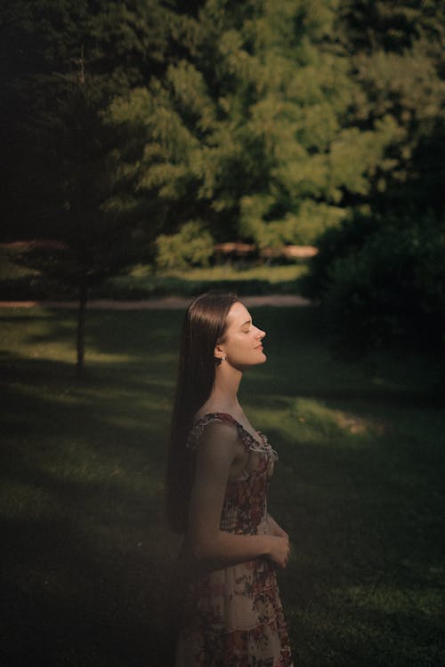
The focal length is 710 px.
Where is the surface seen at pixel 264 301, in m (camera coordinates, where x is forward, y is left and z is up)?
(22.67, -1.35, 1.04)

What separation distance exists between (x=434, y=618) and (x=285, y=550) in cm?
352

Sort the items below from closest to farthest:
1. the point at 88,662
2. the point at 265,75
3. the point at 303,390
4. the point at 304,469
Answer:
the point at 88,662 < the point at 304,469 < the point at 303,390 < the point at 265,75

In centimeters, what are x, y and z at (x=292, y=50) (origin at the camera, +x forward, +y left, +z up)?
(2822, -278, 1129)

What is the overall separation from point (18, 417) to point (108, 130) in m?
4.91

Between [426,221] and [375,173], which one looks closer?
[426,221]

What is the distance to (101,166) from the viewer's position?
1150 centimetres

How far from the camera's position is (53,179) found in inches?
431

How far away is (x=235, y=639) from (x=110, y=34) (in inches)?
570

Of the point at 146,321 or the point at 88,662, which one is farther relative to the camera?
the point at 146,321

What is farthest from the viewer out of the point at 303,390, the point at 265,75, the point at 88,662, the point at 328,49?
the point at 328,49

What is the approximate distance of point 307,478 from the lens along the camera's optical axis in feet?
27.7

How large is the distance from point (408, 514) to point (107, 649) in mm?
3969

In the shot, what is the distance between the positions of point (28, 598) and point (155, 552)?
1270mm

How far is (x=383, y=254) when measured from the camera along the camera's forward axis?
1380 centimetres

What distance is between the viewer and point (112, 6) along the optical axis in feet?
52.3

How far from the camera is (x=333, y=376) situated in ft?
48.1

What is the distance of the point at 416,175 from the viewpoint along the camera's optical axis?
31922 mm

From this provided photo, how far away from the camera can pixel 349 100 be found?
29.2m

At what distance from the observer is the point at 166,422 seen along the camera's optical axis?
1010 cm

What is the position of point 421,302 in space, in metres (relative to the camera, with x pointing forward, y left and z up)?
(13.03, -3.66, 0.56)

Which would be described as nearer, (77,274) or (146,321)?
(77,274)

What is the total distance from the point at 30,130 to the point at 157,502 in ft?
19.9
